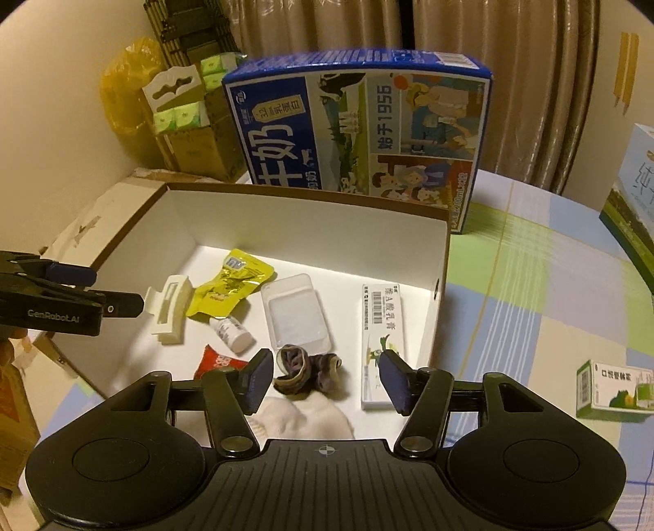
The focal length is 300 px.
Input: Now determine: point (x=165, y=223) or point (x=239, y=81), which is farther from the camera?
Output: point (x=165, y=223)
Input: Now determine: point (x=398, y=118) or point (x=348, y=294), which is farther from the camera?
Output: point (x=348, y=294)
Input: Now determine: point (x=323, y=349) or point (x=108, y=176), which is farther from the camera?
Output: point (x=108, y=176)
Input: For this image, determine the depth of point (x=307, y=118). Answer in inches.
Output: about 11.6 inches
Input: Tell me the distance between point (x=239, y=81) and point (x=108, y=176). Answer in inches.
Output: about 59.5 inches
